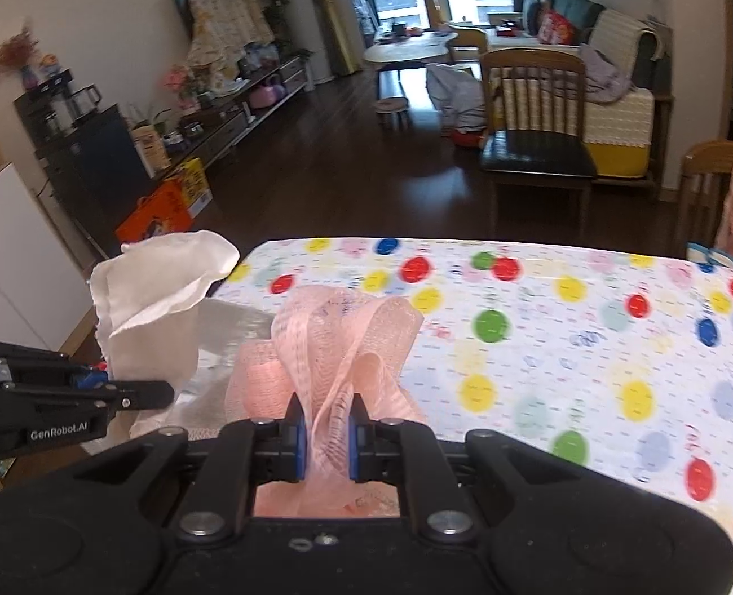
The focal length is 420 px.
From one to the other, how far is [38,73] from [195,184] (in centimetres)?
125.1

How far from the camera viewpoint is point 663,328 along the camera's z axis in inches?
16.54

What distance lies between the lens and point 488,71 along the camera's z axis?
1.462 metres

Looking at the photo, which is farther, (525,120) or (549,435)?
(525,120)

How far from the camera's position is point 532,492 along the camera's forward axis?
2.47 inches

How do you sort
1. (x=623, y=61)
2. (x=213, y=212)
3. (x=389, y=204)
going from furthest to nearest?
1. (x=213, y=212)
2. (x=389, y=204)
3. (x=623, y=61)

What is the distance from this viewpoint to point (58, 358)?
0.234 meters

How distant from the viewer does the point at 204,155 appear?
103.64 inches

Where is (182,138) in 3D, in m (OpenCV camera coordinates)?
(-1.251, -1.112, 2.573)

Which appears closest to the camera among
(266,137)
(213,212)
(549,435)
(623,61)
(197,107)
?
(549,435)

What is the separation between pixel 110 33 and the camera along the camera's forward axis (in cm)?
197.7

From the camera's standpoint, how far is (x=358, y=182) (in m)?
2.368

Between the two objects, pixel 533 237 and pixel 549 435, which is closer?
pixel 549 435

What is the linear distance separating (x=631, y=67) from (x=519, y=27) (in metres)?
2.477

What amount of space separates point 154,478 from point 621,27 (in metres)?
2.286

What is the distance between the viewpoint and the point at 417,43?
3079 millimetres

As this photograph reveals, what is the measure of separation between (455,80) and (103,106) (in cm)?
207.4

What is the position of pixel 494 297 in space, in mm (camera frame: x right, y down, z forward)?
(161, 0, 516)

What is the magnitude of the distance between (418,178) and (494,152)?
838 millimetres

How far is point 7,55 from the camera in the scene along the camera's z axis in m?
1.290

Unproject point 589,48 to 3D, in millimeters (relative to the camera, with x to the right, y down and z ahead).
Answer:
(1091, -1177, 1542)

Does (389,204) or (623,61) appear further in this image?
(389,204)

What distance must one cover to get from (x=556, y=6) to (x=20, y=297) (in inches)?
165.93
